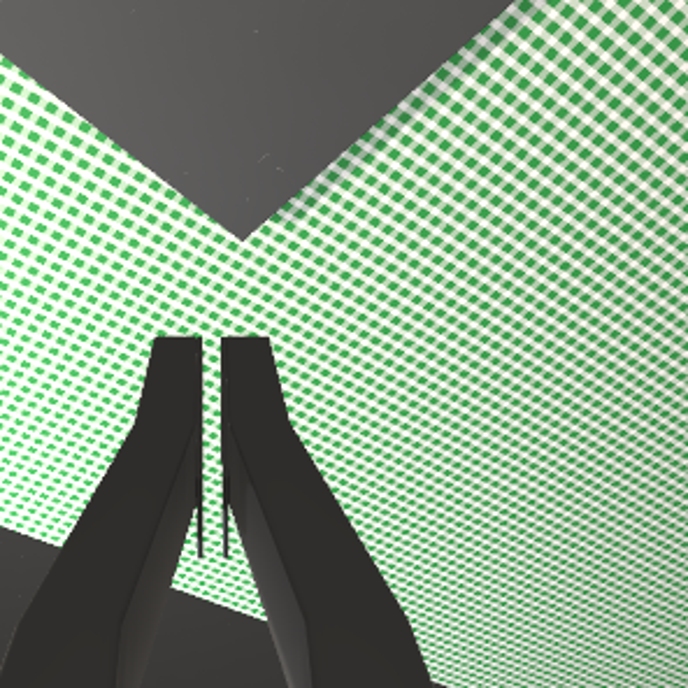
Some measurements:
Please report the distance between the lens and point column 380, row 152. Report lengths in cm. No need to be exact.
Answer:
42 centimeters
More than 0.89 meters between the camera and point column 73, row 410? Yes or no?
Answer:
no
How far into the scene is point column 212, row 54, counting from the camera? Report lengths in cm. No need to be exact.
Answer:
36 centimeters
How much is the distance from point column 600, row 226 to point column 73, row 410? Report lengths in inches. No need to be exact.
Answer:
12 inches
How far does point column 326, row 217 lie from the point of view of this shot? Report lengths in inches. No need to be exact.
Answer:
17 inches
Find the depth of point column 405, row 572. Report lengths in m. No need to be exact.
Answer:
0.64 meters
